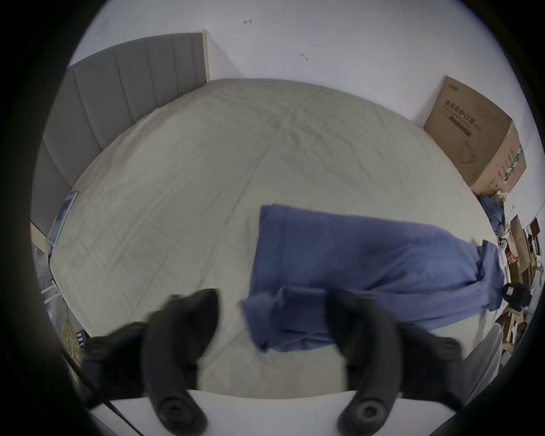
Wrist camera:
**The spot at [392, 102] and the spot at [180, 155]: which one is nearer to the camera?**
the spot at [180, 155]

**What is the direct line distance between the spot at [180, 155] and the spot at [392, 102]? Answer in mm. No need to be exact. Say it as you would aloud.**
one thousand one hundred ninety-three millimetres

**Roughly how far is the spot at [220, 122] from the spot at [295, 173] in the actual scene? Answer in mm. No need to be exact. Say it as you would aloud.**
two hundred thirty-six millimetres

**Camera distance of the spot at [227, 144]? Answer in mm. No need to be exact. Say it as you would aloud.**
two hundred sixty-four millimetres

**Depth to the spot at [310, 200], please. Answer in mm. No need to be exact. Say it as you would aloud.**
two hundred three millimetres

